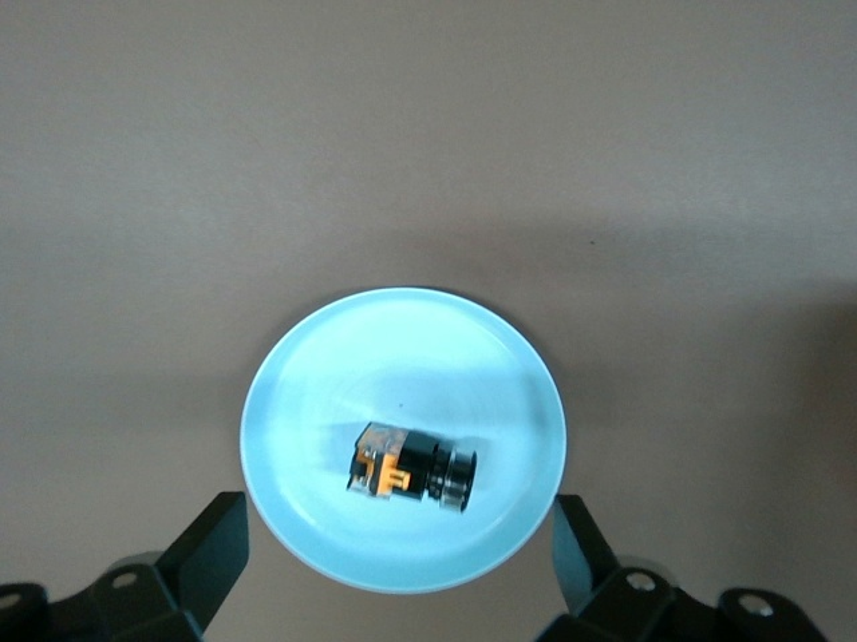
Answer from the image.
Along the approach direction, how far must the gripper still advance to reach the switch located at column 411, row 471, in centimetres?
11.0 centimetres.
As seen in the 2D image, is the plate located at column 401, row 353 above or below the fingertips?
Above.
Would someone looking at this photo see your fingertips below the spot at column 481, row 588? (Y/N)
N.
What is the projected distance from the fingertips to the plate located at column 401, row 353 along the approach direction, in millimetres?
140 millimetres.
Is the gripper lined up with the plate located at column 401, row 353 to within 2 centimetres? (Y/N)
N.
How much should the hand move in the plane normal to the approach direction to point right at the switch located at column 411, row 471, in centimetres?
Left: 0.1 centimetres / down: 2.5 centimetres.
